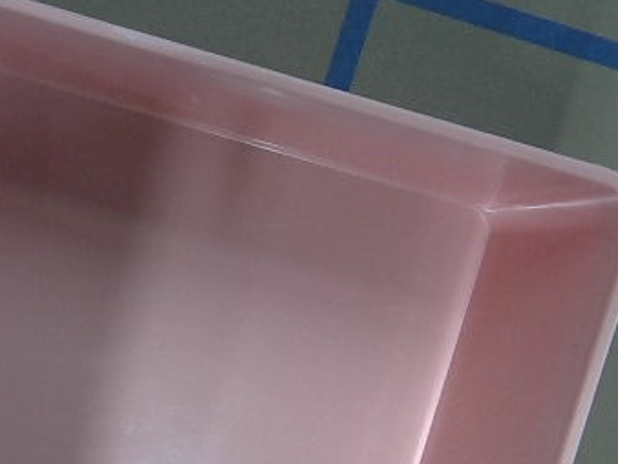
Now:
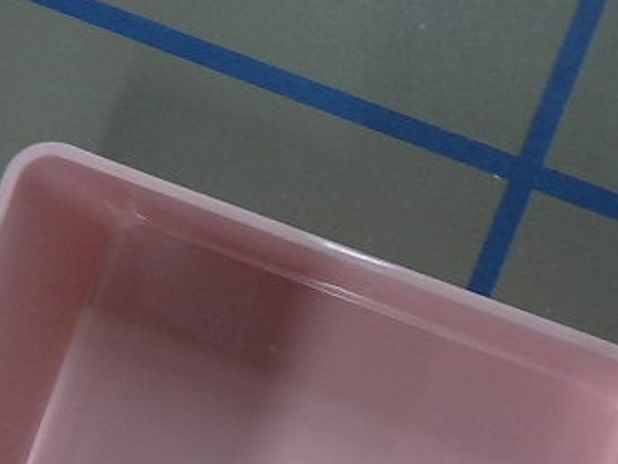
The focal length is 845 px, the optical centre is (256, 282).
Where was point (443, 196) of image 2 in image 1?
[286, 9]
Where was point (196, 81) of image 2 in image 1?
out of view
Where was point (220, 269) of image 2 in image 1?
[55, 104]
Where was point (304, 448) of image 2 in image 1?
[162, 287]
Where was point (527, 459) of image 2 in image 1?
[389, 277]
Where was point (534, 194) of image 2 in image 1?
[382, 1]
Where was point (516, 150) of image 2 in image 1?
out of view
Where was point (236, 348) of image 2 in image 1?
[81, 188]
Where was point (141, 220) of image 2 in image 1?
out of view
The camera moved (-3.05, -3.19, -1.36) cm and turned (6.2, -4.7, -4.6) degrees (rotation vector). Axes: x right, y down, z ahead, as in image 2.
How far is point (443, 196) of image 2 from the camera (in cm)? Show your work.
Same point in image 1: (286, 9)
Lens distortion: small
With the camera's turn undone = (286, 9) rotated by (-6.2, 4.7, 4.6) degrees = (372, 111)
Shift in y = 111 - 196 = -85 px
Pixels from centre = 111 - 282 = -171 px
Depth = (focal length * move down - pixels from centre * move ahead) / shift = (845 * (-3.19) - (-171) * (-1.36)) / (-85) = (-2695.55 - 232.56) / (-85) = -2928.11 / (-85) = 34.4 cm
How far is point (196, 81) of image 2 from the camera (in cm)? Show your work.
Same point in image 1: out of view, so can't triangulate
Depth by eye: about 35.1 cm
